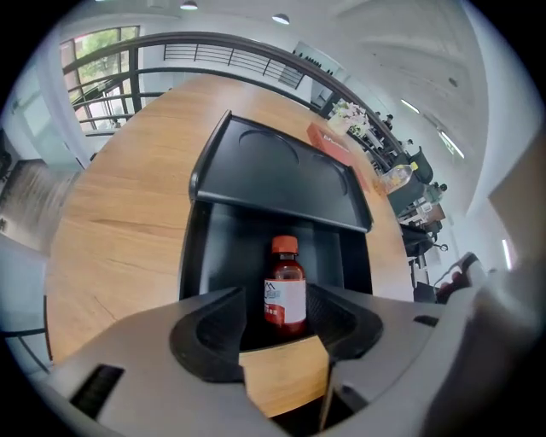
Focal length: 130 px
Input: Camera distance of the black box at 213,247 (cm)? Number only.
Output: 14.0
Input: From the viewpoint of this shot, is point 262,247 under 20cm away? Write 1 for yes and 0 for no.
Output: 1
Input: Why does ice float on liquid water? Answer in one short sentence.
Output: Ice floats because it is less dense than liquid water.
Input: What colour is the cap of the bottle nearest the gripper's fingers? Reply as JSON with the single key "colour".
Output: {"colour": "orange"}
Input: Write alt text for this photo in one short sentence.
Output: A gripper reaches toward a small capped bottle in an open black box on a wooden surface.
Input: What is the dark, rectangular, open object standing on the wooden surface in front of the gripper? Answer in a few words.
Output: A black box
